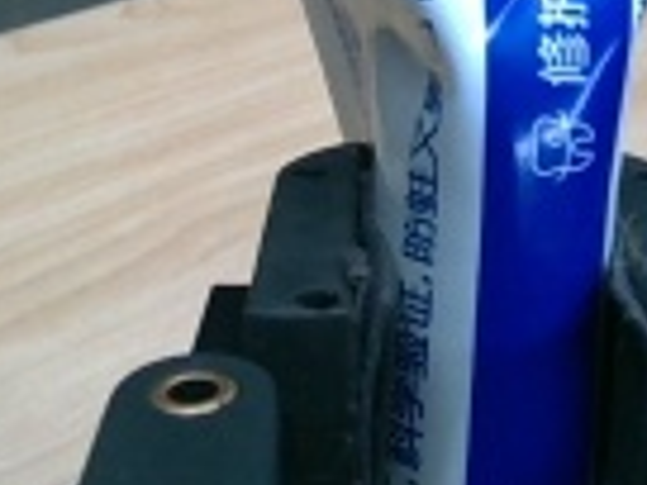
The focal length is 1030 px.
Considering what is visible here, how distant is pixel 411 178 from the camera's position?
0.263 ft

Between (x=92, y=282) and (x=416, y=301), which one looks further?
(x=92, y=282)

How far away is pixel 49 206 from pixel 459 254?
0.280 metres

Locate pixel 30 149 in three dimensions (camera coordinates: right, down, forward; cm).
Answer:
(-9.9, -3.2, 35.4)

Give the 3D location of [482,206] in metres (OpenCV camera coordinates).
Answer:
(0.012, -0.003, 0.079)

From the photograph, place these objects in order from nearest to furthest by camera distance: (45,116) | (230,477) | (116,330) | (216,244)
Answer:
(230,477) < (116,330) < (216,244) < (45,116)

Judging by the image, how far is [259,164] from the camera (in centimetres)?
36.3

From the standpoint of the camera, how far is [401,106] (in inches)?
3.17

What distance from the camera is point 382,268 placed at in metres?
0.083

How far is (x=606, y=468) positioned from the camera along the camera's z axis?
3.29 inches

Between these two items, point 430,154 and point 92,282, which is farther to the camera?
point 92,282

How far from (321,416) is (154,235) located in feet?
0.878

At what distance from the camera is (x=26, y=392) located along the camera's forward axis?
299mm

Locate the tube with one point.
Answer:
(497, 83)

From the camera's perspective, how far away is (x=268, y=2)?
0.419 metres

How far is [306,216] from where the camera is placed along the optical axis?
8.9 centimetres

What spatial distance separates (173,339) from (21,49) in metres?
0.138

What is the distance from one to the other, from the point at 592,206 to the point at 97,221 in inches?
10.92
